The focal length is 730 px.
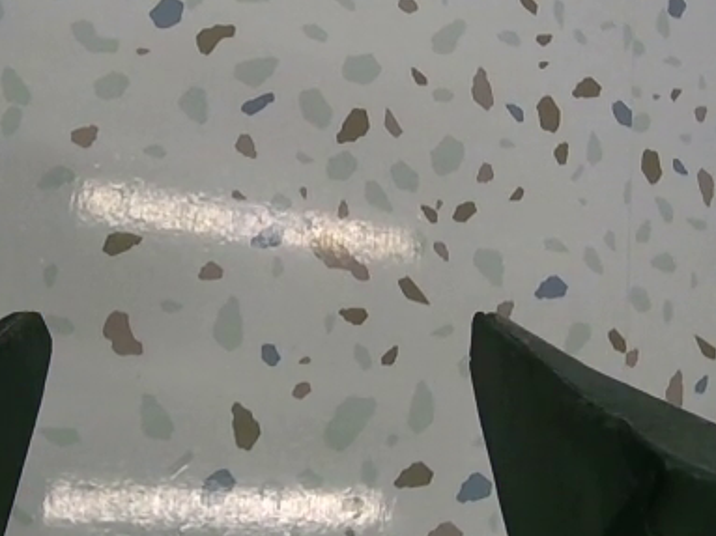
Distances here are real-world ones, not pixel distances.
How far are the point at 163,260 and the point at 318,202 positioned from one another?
7.2cm

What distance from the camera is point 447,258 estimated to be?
0.344 meters

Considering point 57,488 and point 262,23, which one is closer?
point 57,488

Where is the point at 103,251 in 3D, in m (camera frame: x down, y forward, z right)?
(-0.006, 0.277, -0.099)

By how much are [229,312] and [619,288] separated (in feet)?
0.679

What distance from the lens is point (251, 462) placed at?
0.300m

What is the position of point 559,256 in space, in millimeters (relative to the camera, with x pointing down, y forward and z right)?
(-6, 372, 100)

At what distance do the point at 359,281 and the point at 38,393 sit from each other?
195 millimetres

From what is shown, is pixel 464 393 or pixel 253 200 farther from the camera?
pixel 464 393

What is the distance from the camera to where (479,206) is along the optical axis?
13.91 inches

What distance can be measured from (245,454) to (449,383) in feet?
0.326

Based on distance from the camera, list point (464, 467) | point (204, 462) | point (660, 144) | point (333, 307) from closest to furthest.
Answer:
point (204, 462)
point (333, 307)
point (464, 467)
point (660, 144)

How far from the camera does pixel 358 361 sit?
32.2 centimetres

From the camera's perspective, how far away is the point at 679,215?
40.9cm

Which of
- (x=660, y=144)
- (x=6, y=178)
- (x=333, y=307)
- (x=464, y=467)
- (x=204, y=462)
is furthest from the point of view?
(x=660, y=144)

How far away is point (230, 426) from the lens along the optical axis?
297 millimetres

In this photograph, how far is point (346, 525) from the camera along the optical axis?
1.036 ft

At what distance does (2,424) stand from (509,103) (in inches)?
11.74

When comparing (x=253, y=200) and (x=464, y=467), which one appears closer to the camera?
(x=253, y=200)

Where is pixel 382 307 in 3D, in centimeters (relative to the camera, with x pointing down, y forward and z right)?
(1.7, 32.8, 1.0)

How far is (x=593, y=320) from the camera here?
1.243 ft

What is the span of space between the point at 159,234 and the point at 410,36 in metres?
0.152

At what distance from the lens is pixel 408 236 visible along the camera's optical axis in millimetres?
336
